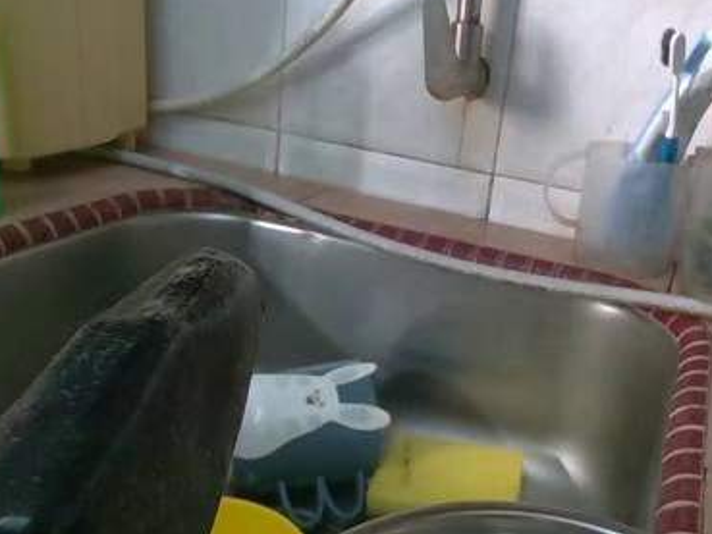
Query: I'd like the distance from the camera to the point at x=26, y=191. [cm] Format: JSON
Result: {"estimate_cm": 56.8}
Query: Tell me how far into the scene the point at x=581, y=411 sits, measured from the camera. [cm] Format: JSON
Result: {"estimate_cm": 51.3}
Query: Is the point at x=547, y=527 nearer the camera than the point at x=197, y=170, or is it the reverse? Format: JSON
Result: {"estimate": "point at x=547, y=527"}
Query: Is the point at x=419, y=332 nearer the camera than the point at x=238, y=39, or is it the reverse? Format: JSON
Result: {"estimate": "point at x=419, y=332"}
Query: Depth of the point at x=207, y=22 from the viewer (cm)? Format: JSON
Result: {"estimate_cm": 66.9}
Query: What is the direct line distance between the point at x=581, y=411 and the point at x=419, y=332 (cm)? Format: JSON
Result: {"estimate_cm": 12.6}
